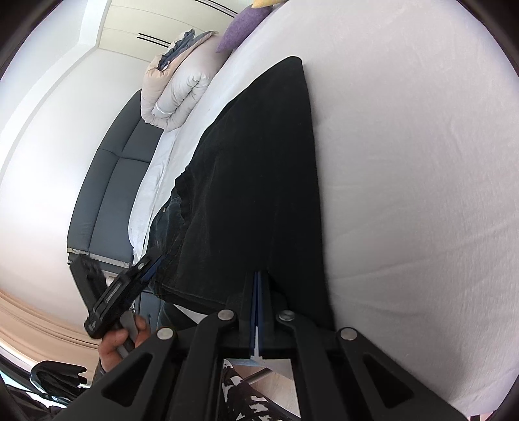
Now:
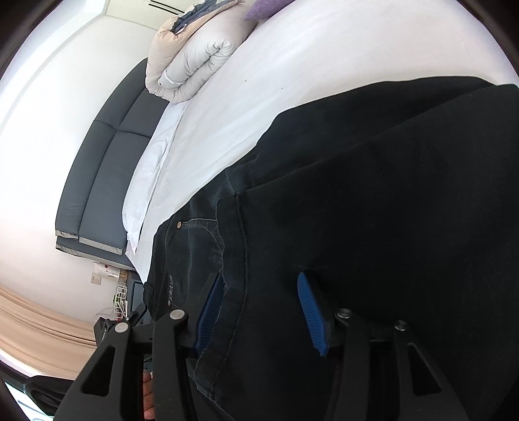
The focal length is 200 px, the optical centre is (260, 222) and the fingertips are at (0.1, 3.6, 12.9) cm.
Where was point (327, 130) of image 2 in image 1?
[236, 128]
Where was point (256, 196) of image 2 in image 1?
[199, 176]
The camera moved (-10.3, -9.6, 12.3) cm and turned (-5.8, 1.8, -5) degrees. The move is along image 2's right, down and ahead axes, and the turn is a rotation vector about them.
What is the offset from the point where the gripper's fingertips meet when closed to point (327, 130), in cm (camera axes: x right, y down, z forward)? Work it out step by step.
In image 1: (236, 128)
Lens distortion: too large to triangulate
Depth ≈ 13.3 cm
Right of the camera ≈ 5.0 cm
Down from the camera ≈ -7.0 cm
Offset = (right, down, depth) - fingertips = (5.0, -7.0, 13.3) - (0.1, 3.6, 12.9) = (4.9, -10.6, 0.4) cm
Is that point where the fingertips would close? no
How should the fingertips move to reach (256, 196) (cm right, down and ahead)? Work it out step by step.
In image 1: (199, 176)
Lens distortion: too large to triangulate
Depth ≈ 15.3 cm
Right of the camera = (x - centre x) · depth / focal length = (256 - 260) · 15.3 / 200 = -0.3 cm
Down from the camera = (y - centre y) · depth / focal length = (196 - 222) · 15.3 / 200 = -2.0 cm
Offset = (right, down, depth) - fingertips = (-0.3, -2.0, 15.3) - (0.1, 3.6, 12.9) = (-0.4, -5.6, 2.4) cm
Is that point where the fingertips would close? no
